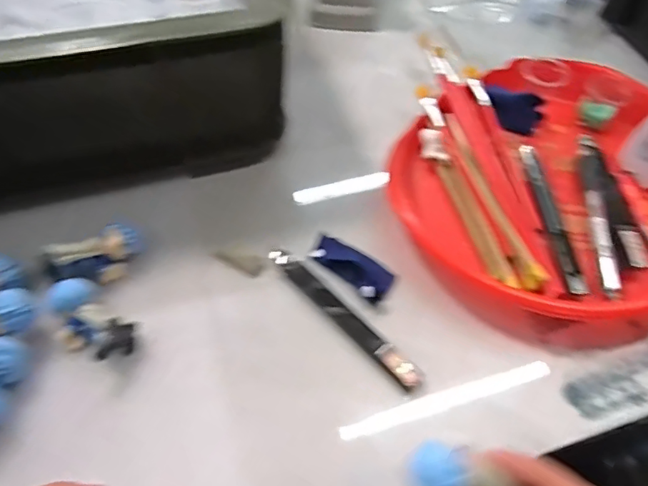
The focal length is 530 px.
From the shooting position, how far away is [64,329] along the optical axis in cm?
33.8

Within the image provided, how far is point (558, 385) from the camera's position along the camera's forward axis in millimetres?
327

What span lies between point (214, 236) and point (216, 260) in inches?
0.89

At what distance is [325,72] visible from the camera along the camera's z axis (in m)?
0.482

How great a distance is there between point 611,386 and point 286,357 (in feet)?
0.692

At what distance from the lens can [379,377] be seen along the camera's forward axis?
33.2 centimetres

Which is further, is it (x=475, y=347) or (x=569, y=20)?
(x=569, y=20)

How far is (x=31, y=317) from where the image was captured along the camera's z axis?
0.333m

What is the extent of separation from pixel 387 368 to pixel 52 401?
0.204 metres

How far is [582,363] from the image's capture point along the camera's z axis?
33.6 cm

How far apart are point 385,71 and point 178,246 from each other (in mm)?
254

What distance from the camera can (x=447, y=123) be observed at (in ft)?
1.436

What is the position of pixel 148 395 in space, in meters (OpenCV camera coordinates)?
(-0.107, 0.093, 0.325)

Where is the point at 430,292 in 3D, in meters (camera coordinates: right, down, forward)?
(0.076, 0.035, 0.368)

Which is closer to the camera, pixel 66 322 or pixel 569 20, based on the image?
pixel 66 322

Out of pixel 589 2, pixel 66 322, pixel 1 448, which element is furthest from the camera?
pixel 589 2

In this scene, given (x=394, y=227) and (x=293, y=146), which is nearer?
(x=394, y=227)

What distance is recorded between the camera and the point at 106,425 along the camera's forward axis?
31.3 cm

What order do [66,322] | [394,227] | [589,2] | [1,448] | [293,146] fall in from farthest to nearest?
[589,2]
[293,146]
[394,227]
[66,322]
[1,448]

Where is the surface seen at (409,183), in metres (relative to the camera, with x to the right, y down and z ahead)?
(0.067, -0.045, 0.407)

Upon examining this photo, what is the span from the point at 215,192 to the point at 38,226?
0.440 ft

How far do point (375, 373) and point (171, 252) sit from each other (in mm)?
169

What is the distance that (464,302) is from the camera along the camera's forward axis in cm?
36.3
